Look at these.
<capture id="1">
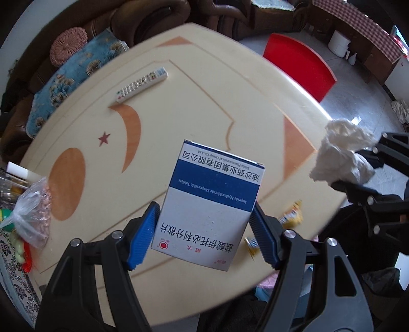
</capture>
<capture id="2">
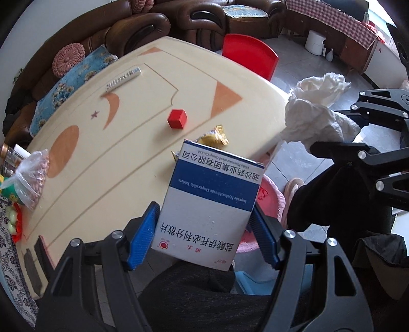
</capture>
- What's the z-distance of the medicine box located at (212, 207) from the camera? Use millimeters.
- 104 mm
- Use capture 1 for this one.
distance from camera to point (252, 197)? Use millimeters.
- 105 mm
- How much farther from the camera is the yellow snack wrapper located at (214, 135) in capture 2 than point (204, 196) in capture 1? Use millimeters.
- 175 mm
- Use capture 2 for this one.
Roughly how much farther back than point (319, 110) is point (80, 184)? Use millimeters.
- 212 mm
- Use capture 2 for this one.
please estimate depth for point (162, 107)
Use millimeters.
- 365 mm
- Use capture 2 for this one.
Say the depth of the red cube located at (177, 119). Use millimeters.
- 301 mm
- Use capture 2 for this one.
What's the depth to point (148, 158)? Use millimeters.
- 307 mm
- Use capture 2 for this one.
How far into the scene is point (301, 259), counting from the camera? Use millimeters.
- 54 mm
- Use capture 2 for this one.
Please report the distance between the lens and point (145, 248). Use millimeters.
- 82 mm
